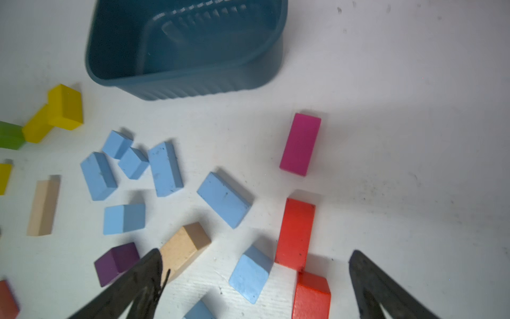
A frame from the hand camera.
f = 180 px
In a NumPy image array indexed as img[row, col] with row 0 at the top, is the row index of the dark purple cube at [121, 257] smaller than that of the magenta bar?
a) no b) yes

a) no

When the dark purple cube at [121, 257] and the magenta bar are slid together sideways, which edge of the dark purple cube at [121, 257] makes contact, left or right?
a) right b) left

a) right

After rotating the picture half a turn, is the dark purple cube at [121, 257] on the right or left of the magenta bar?
a) left b) right

b) right

